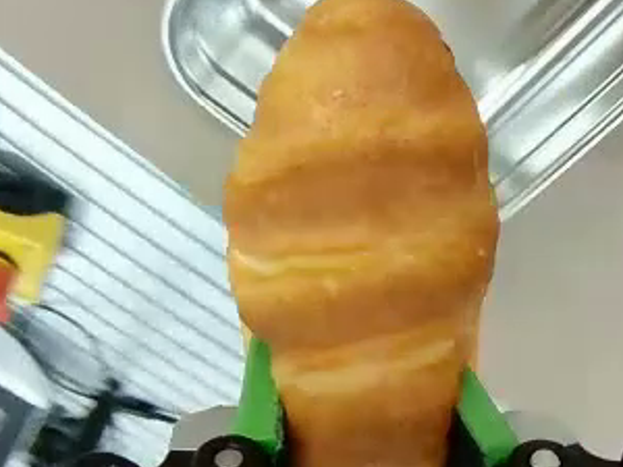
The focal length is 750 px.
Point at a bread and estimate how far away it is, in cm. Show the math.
Location: (362, 210)
Edges: (235, 293), (482, 293)
Size in pixels = 482 - 235 = 247 px
Physical size: about 4.1 cm
Depth = focal length * physical size / size in pixels = 750 * 4.1 / 247 = 12.4 cm
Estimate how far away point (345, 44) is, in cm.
11.5
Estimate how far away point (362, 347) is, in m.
0.115
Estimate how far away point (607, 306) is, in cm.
32.8
